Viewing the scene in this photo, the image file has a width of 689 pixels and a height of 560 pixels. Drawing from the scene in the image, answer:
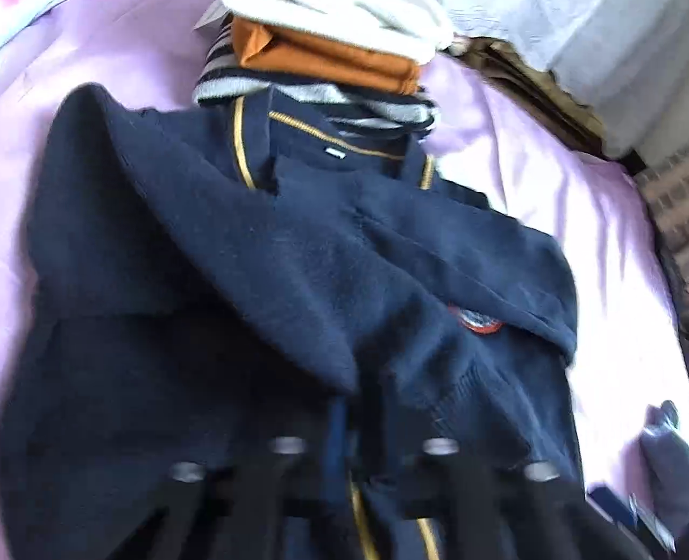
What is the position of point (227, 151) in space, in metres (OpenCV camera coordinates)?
(-0.068, -0.074, 0.174)

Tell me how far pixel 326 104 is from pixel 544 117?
617 mm

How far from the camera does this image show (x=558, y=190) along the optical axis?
378mm

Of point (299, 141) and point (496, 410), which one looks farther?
point (299, 141)

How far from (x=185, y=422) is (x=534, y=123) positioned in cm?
61.0

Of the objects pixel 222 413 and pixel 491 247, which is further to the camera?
pixel 491 247

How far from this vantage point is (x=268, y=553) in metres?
0.04

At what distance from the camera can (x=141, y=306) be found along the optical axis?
0.12 meters

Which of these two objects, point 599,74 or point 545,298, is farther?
point 599,74

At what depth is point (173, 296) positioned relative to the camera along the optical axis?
12.4cm

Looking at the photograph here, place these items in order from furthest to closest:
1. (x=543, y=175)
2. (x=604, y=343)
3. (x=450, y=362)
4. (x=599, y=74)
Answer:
(x=599, y=74), (x=543, y=175), (x=604, y=343), (x=450, y=362)

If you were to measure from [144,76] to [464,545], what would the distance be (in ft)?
1.00

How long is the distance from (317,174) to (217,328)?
0.359 feet

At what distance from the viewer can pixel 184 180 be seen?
12.2 centimetres

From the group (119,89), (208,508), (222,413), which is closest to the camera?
(208,508)

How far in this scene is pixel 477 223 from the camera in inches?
8.68

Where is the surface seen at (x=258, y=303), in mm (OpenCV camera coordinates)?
(-31, 8, 116)

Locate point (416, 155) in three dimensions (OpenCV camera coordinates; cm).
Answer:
(5.5, -9.9, 24.5)

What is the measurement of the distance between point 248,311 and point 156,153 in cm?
8.4

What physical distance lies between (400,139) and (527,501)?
25.8 centimetres

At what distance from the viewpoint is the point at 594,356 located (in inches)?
9.71

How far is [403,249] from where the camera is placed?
0.18 meters

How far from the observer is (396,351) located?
13.4cm
